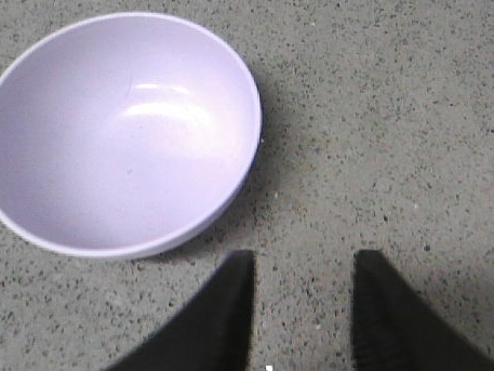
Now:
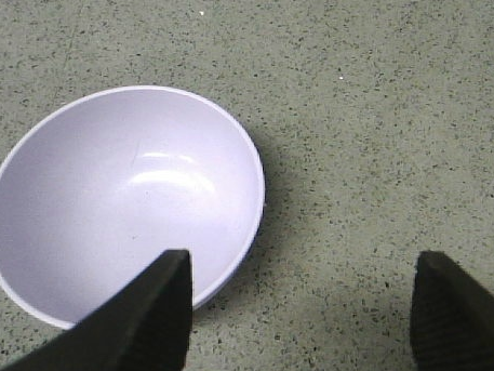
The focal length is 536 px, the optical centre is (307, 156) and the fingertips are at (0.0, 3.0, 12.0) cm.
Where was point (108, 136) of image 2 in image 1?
[100, 67]
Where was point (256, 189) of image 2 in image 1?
[253, 123]
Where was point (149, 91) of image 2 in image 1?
[142, 18]
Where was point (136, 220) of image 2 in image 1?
[132, 153]
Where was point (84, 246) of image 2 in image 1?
[79, 179]
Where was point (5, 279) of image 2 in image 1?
[0, 208]
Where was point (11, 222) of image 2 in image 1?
[2, 150]
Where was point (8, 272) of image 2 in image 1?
[2, 201]
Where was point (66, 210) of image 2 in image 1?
[58, 141]
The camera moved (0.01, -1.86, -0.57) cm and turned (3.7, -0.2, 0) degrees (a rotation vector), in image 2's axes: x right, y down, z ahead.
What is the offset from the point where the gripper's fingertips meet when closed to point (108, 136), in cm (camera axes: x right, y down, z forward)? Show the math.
Same point in image 1: (100, 67)
Lens distortion: small
With the camera's turn undone = (100, 67) rotated by (-3.7, 0.2, 0) degrees = (104, 102)
Shift in y = 102 - 136 = -34 px
Pixels from centre = 102 - 156 = -54 px
Depth = (focal length × move down - pixels from centre × move ahead) / shift = (536 × (-1.86) - (-54) × (-0.57)) / (-34) = (-996.96 - 30.78) / (-34) = -1027.74 / (-34) = 30.2 cm
Right of the camera ≈ -11.1 cm
Down from the camera ≈ -1.1 cm
From the fingertips = (right, down, depth) - fingertips = (-11.1, -1.1, 30.2) - (0.0, 3.0, 12.0) = (-11.1, -4.1, 18.2) cm
Between the fingers? no
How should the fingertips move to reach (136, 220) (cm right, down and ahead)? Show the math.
Same point in image 1: (132, 153)
Lens distortion: small
With the camera's turn undone = (132, 153) rotated by (-3.7, 0.2, 0) degrees = (134, 188)
Shift in y = 188 - 220 = -32 px
Pixels from centre = 188 - 156 = 32 px
Depth = (focal length × move down - pixels from centre × move ahead) / shift = (536 × (-1.86) - 32 × (-0.57)) / (-32) = (-996.96 - (-18.24)) / (-32) = -978.72 / (-32) = 30.6 cm
Right of the camera = (x - centre x) × depth / focal length = (136 - 307) × 30.6 / 536 = -9.8 cm
Down from the camera = (y - centre y) × depth / focal length = (220 - 156) × 30.6 / 536 = 3.7 cm
From the fingertips = (right, down, depth) - fingertips = (-9.8, 3.7, 30.6) - (0.0, 3.0, 12.0) = (-9.8, 0.7, 18.6) cm
Between the fingers? no
